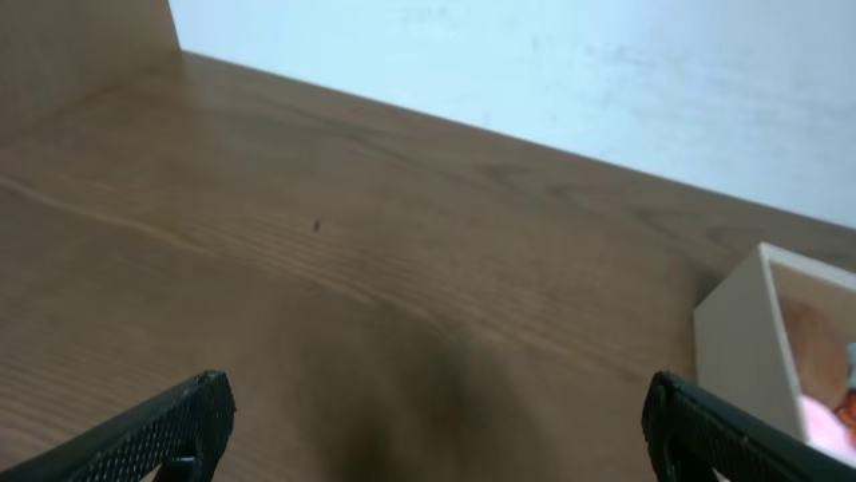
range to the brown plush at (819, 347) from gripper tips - 38 cm
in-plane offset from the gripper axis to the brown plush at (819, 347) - right by 30 cm / down by 14 cm
